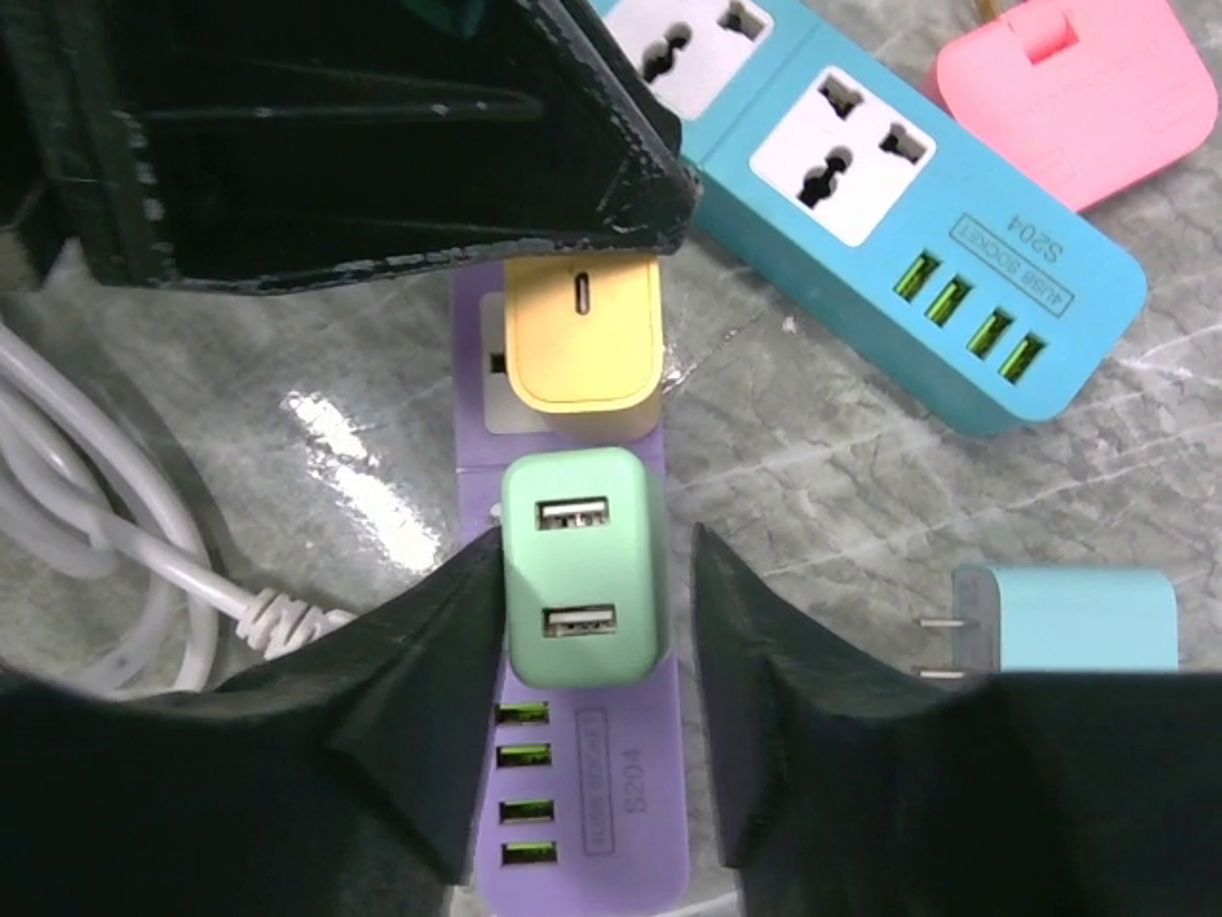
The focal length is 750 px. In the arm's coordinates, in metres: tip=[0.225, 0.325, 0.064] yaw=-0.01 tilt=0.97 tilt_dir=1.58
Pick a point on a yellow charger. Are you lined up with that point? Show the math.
Yellow charger: pixel (583, 314)
Where the gripper would land if lowered vertically: (598, 547)
Gap right in the picture ≈ -0.001 m
Gap up in the picture ≈ 0.042 m
Picture right, in the arm's axes = (cos(yaw), sin(yaw)) = (cos(-0.01), sin(-0.01)) = (1.000, -0.010)
Picture up, in the arm's axes = (-sin(yaw), cos(yaw)) = (0.010, 1.000)
Move = gap right × picture right + gap up × picture up = -0.001 × (1.000, -0.010) + 0.042 × (0.010, 1.000) = (-0.001, 0.042) m
Goal = tip + move = (0.225, 0.325) + (-0.001, 0.042) = (0.224, 0.367) m
Length of the move = √((-0.001)² + 0.042²) = 0.042 m
Lined up (within 0.02 m)? 0.042 ≥ 0.02, so no
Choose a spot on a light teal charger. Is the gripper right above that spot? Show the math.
Light teal charger: pixel (583, 514)
Where the gripper would land if lowered vertically: (598, 547)
Gap right in the picture ≈ -0.001 m
Gap up in the picture ≈ 0.006 m
Picture right, in the arm's axes = (cos(yaw), sin(yaw)) = (cos(-0.01), sin(-0.01)) = (1.000, -0.010)
Picture up, in the arm's axes = (-sin(yaw), cos(yaw)) = (0.010, 1.000)
Move = gap right × picture right + gap up × picture up = -0.001 × (1.000, -0.010) + 0.006 × (0.010, 1.000) = (-0.001, 0.006) m
Goal = tip + move = (0.225, 0.325) + (-0.001, 0.006) = (0.224, 0.331) m
Length of the move = √((-0.001)² + 0.006²) = 0.006 m
Lined up (within 0.02 m)? 0.006 < 0.02, so yes
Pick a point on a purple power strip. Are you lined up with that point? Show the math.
Purple power strip: pixel (613, 782)
Where the gripper would land if lowered vertically: (598, 547)
Gap right in the picture ≈ 0.003 m
Gap up in the picture ≈ -0.054 m
Picture right, in the arm's axes = (cos(yaw), sin(yaw)) = (cos(-0.01), sin(-0.01)) = (1.000, -0.010)
Picture up, in the arm's axes = (-sin(yaw), cos(yaw)) = (0.010, 1.000)
Move = gap right × picture right + gap up × picture up = 0.003 × (1.000, -0.010) + (-0.054) × (0.010, 1.000) = (0.002, -0.054) m
Goal = tip + move = (0.225, 0.325) + (0.002, -0.054) = (0.227, 0.271) m
Length of the move = √(0.002² + (-0.054)²) = 0.054 m
Lined up (within 0.02 m)? 0.054 ≥ 0.02, so no
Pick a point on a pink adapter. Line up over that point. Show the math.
Pink adapter: pixel (1093, 94)
Where the gripper would land if lowered vertically: (598, 547)
Gap right in the picture ≈ 0.126 m
Gap up in the picture ≈ 0.116 m
Picture right, in the arm's axes = (cos(yaw), sin(yaw)) = (cos(-0.01), sin(-0.01)) = (1.000, -0.010)
Picture up, in the arm's axes = (-sin(yaw), cos(yaw)) = (0.010, 1.000)
Move = gap right × picture right + gap up × picture up = 0.126 × (1.000, -0.010) + 0.116 × (0.010, 1.000) = (0.127, 0.115) m
Goal = tip + move = (0.225, 0.325) + (0.127, 0.115) = (0.352, 0.440) m
Length of the move = √(0.127² + 0.115²) = 0.171 m
Lined up already (within 0.02 m)? 0.171 ≥ 0.02, so no
